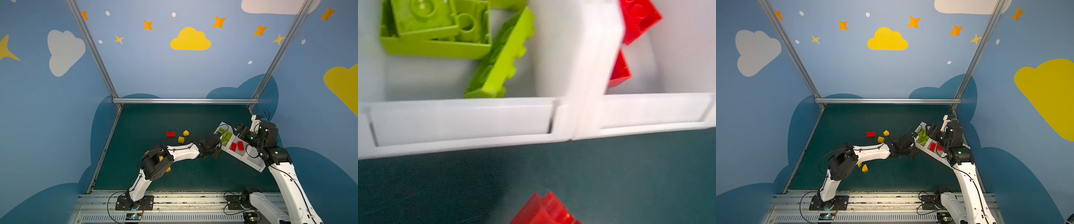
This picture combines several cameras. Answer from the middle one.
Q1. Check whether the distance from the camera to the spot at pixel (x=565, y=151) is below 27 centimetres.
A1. Yes.

